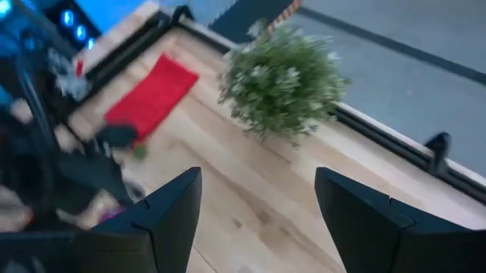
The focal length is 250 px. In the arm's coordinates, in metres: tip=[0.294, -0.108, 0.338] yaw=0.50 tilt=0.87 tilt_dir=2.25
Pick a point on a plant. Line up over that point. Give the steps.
Plant: pixel (282, 80)
Spot straight below the gripper: (291, 243)
Error right in the picture: about 0.013 m, after correcting for the viewing angle (in raw pixels, the point is left of the landing spot)
Error up in the picture: about 0.188 m
Picture right, in the arm's axes = (cos(yaw), sin(yaw)) = (cos(0.50), sin(0.50)) = (0.878, 0.479)
Picture up, in the arm's axes = (-sin(yaw), cos(yaw)) = (-0.479, 0.878)
Move = error right * picture right + error up * picture up = 0.013 * (0.878, 0.479) + 0.188 * (-0.479, 0.878) = (-0.079, 0.171) m
New position = tip + move = (0.294, -0.108) + (-0.079, 0.171) = (0.215, 0.063) m
Distance to move = sqrt((-0.079)^2 + 0.171^2) = 0.188 m
Lined up to begin with (within 0.02 m)? 0.188 >= 0.02, so no
